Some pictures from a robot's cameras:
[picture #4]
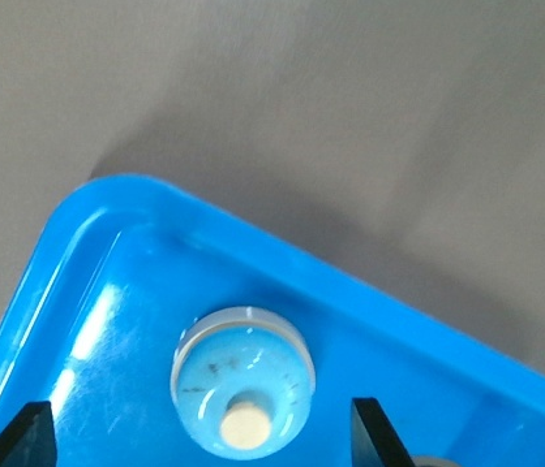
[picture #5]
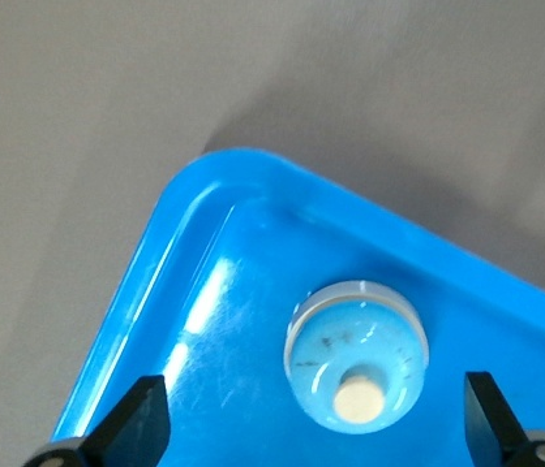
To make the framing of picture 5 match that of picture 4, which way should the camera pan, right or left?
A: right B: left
A
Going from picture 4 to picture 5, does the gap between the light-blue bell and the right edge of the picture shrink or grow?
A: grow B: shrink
B
